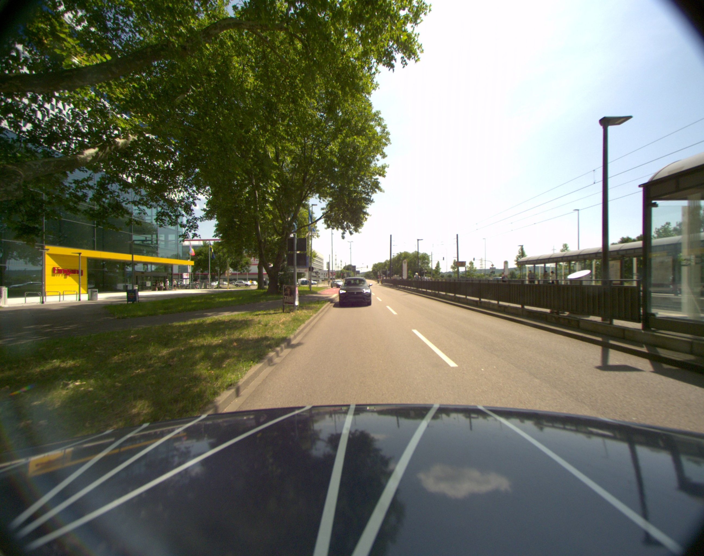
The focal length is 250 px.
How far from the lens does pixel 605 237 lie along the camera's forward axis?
5553 mm

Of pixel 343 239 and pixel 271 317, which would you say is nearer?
pixel 271 317

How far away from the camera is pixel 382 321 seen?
9.58 m

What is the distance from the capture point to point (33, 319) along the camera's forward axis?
39.4 feet

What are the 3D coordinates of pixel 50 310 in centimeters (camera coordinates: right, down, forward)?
(-1901, 188, 1551)

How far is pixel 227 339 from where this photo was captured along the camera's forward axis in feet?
20.7

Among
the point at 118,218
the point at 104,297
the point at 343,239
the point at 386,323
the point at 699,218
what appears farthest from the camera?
the point at 104,297

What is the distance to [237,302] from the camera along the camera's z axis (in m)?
16.4

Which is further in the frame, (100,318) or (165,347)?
(100,318)

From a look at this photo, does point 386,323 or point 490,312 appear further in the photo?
point 490,312

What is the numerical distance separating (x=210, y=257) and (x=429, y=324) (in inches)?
2136

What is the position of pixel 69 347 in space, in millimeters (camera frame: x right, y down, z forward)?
(-6534, 1535, 5682)

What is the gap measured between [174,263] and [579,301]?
49.8m

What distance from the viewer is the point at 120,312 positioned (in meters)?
13.4

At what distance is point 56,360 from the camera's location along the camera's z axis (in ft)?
15.0

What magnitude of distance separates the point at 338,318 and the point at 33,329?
1156 centimetres

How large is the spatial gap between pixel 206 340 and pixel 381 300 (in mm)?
13155

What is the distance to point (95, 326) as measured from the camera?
31.6ft

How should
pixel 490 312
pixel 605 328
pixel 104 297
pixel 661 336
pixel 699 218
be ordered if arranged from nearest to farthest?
1. pixel 699 218
2. pixel 661 336
3. pixel 605 328
4. pixel 490 312
5. pixel 104 297

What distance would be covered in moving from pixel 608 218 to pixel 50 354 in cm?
1239

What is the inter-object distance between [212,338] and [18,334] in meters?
8.14

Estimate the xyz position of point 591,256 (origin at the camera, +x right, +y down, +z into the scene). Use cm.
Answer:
(1665, -167, 1728)

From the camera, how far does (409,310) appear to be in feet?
39.5
